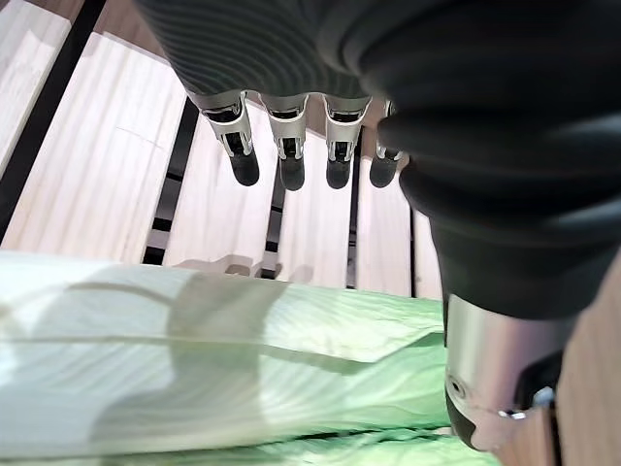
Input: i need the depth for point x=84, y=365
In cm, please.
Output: ~12.1 cm
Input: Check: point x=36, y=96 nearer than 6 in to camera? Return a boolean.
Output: false
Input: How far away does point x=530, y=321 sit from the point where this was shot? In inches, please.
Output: ~2.4 in
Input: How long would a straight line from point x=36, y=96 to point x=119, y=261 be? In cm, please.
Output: ~11.5 cm
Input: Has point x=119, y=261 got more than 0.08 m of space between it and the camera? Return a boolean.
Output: true
